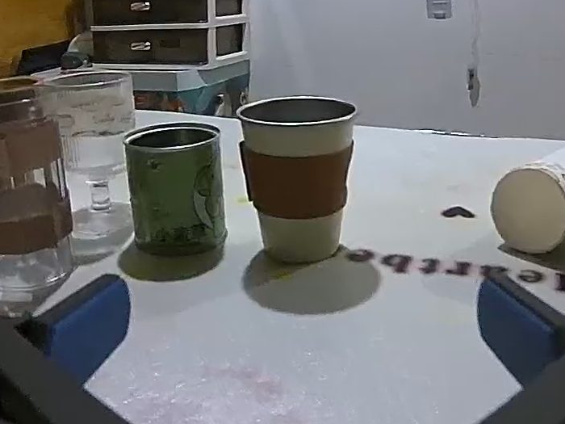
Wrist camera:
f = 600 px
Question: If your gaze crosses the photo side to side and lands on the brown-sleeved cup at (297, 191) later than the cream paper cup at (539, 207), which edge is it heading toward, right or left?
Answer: left

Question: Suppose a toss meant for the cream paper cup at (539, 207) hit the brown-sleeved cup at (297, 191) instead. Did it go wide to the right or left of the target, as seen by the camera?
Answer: left

